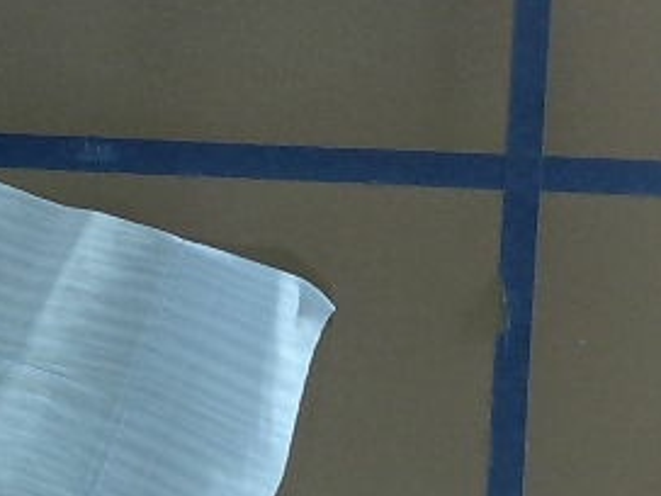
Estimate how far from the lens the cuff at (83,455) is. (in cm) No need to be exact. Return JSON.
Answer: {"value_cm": 32}
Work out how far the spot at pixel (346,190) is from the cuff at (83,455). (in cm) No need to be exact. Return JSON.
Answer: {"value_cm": 11}
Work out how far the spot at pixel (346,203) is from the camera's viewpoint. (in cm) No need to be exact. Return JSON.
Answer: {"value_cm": 32}
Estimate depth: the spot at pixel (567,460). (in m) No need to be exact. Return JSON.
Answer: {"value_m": 0.33}
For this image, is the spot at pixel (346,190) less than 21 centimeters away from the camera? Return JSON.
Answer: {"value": false}
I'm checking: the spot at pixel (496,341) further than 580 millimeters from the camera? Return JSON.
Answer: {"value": false}
